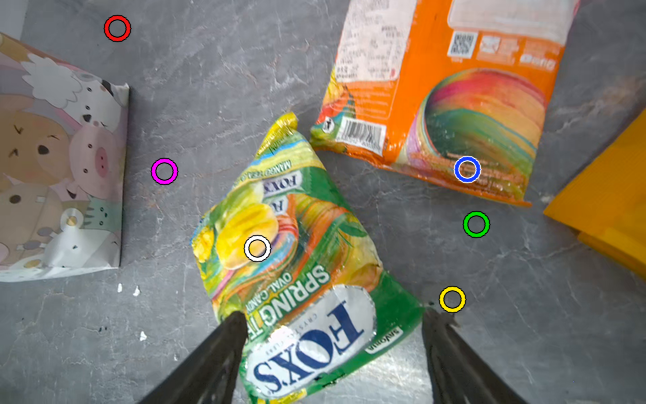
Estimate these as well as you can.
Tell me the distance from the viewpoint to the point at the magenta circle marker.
around 0.240 m
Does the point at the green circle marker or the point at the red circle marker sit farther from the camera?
the point at the red circle marker
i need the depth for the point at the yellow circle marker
around 0.131 m
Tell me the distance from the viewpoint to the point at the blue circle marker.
around 0.124 m
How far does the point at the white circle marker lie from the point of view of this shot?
around 0.135 m
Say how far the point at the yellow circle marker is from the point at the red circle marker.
around 0.486 m
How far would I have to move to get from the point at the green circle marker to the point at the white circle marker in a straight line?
around 0.128 m
